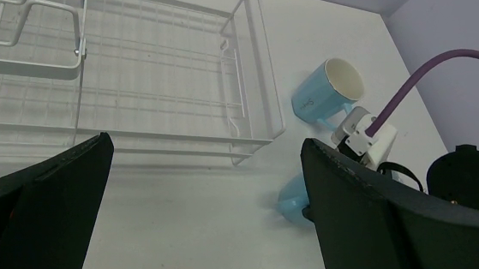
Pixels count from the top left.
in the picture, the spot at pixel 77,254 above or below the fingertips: below
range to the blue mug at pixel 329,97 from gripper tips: 42.2 centimeters
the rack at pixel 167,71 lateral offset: left: 8.1 centimeters
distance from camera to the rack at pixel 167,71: 53.8 centimeters
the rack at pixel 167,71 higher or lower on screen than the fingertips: higher
